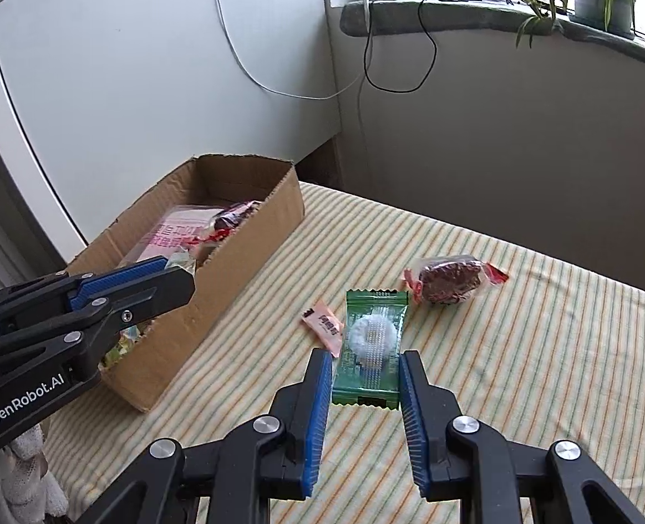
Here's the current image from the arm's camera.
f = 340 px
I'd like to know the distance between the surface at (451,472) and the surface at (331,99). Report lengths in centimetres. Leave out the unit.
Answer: 80.0
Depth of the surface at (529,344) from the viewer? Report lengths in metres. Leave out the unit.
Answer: 0.215
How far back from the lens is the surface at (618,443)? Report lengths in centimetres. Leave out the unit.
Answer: 14.1
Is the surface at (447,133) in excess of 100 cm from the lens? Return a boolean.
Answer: False
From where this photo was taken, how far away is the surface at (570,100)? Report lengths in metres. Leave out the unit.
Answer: 0.425
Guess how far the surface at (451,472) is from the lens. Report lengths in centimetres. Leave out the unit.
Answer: 6.2
